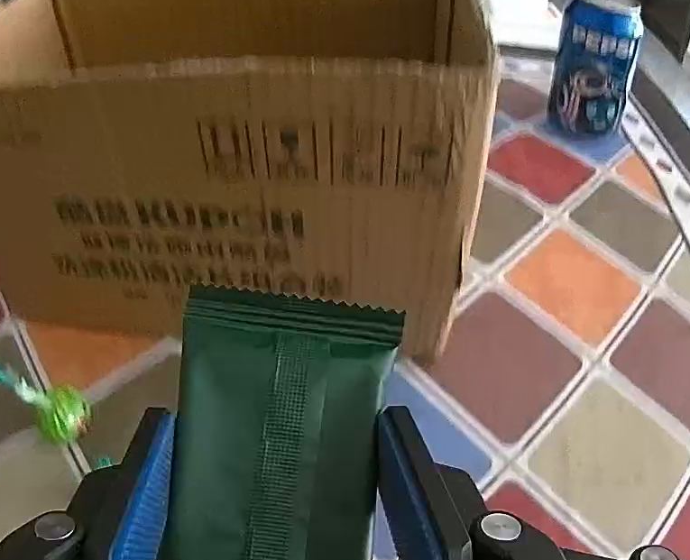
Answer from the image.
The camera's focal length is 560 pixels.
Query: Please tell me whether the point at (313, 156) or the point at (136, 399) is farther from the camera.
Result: the point at (136, 399)
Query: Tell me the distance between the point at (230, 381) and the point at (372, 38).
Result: ~0.230 m
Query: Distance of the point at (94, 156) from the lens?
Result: ~0.180 m
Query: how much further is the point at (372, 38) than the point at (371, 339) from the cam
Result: ~0.157 m
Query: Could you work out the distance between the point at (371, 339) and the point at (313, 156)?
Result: ~0.074 m
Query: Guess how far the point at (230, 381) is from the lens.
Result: ~0.115 m
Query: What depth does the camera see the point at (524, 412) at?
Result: ~0.242 m
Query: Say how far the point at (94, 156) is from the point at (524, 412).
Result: ~0.211 m
